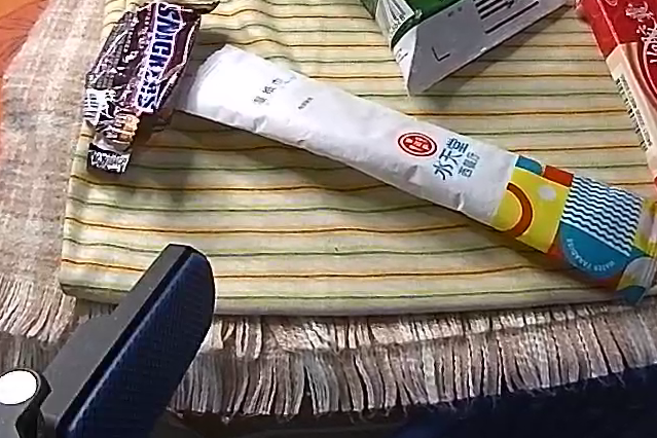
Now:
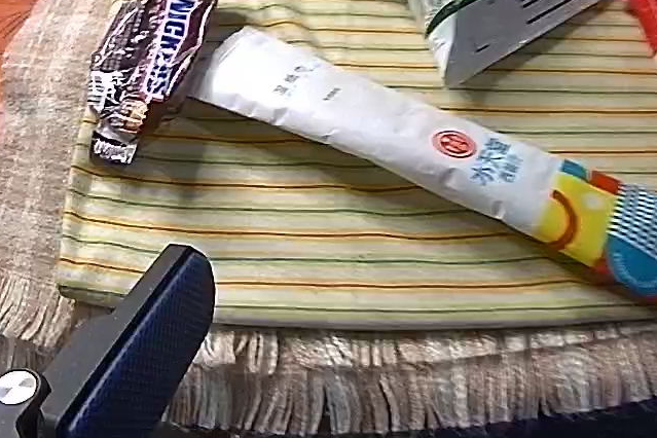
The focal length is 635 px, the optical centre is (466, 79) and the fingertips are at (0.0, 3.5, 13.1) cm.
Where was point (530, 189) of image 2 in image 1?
[487, 182]
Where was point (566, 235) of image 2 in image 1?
[521, 224]
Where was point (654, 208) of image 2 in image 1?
[606, 198]
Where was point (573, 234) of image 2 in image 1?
[528, 223]
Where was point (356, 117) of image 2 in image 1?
[329, 123]
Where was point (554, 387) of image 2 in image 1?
[517, 365]
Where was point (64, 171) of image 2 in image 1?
[63, 181]
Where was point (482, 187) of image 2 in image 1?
[443, 182]
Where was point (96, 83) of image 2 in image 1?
[91, 100]
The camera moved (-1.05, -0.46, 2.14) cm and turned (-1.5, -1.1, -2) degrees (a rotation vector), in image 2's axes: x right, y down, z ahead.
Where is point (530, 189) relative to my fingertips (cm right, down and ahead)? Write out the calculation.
In image 1: (487, 182)
Lens distortion: small
Corrected for the turn = (487, 182) rotated by (1.5, 1.1, 2) degrees = (496, 166)
Disparity in x = 496 - 530 = -34 px
Pixels from centre = 496 - 466 = 30 px
Depth = (focal length · move right - pixels from centre · move ahead) / disparity = (635 · (-1.05) - 30 · 2.14) / (-34) = (-666.75 - 64.2) / (-34) = -730.95 / (-34) = 21.5 cm
Right of the camera = (x - centre x) · depth / focal length = (530 - 466) · 21.5 / 635 = 2.2 cm
Down from the camera = (y - centre y) · depth / focal length = (189 - 79) · 21.5 / 635 = 3.7 cm
Offset = (right, down, depth) - fingertips = (2.2, 3.7, 21.5) - (0.0, 3.5, 13.1) = (2.2, 0.2, 8.4) cm
Between the fingers? no
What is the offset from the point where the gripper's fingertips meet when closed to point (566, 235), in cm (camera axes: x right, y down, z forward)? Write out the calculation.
In image 1: (521, 224)
Lens distortion: small
Corrected for the turn = (521, 224) rotated by (1.5, 1.1, 2) degrees = (528, 209)
Disparity in x = 528 - 566 = -38 px
Pixels from centre = 528 - 466 = 62 px
Depth = (focal length · move right - pixels from centre · move ahead) / disparity = (635 · (-1.05) - 62 · 2.14) / (-38) = (-666.75 - 132.68) / (-38) = -799.43 / (-38) = 21.0 cm
Right of the camera ≈ 3.4 cm
Down from the camera ≈ 5.4 cm
Offset = (right, down, depth) - fingertips = (3.4, 5.4, 21.0) - (0.0, 3.5, 13.1) = (3.4, 1.9, 7.9) cm
Between the fingers? no
